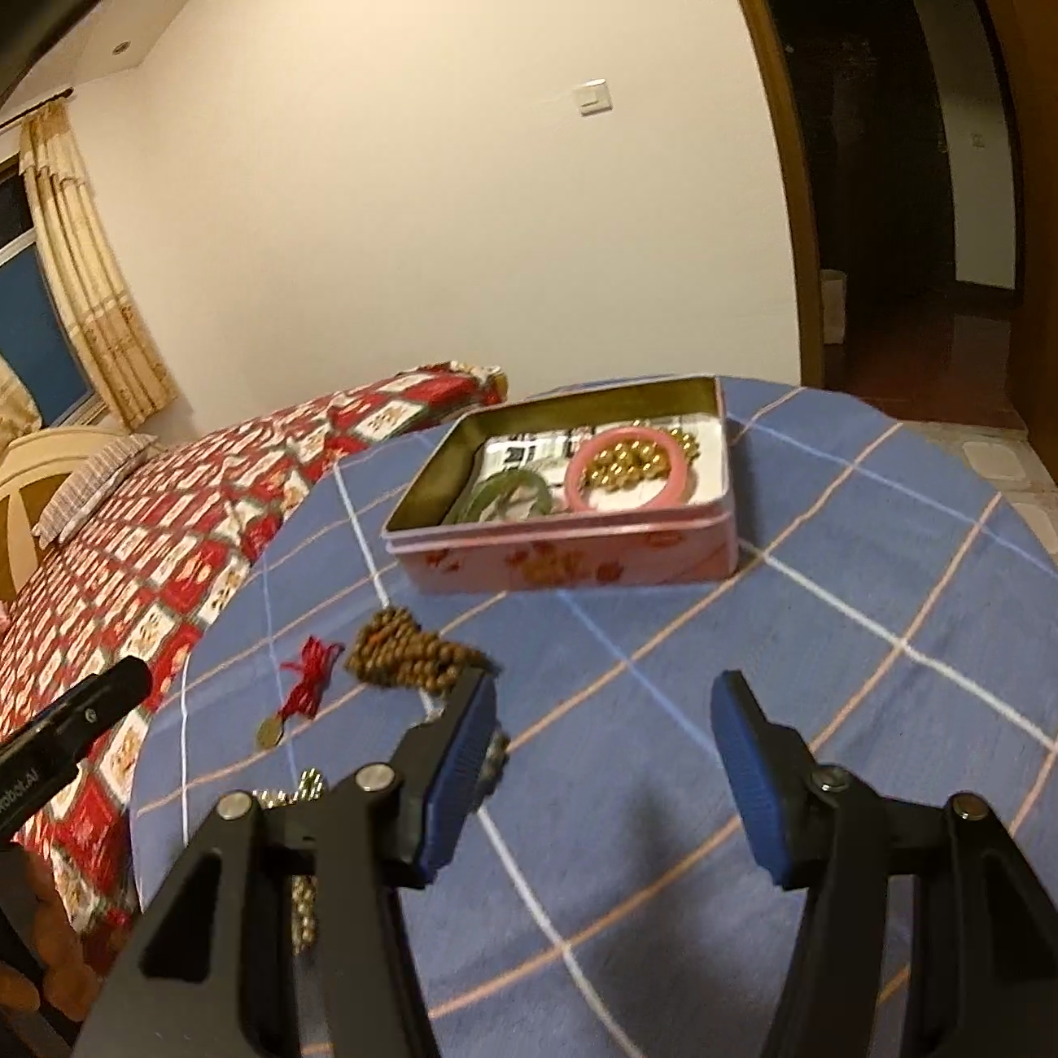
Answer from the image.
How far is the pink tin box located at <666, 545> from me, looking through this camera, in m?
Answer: Roughly 0.236 m
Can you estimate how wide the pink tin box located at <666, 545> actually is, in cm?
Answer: Roughly 20.8 cm
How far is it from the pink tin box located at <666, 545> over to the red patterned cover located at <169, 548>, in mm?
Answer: Roughly 646 mm
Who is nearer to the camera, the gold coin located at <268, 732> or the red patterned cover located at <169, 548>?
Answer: The gold coin
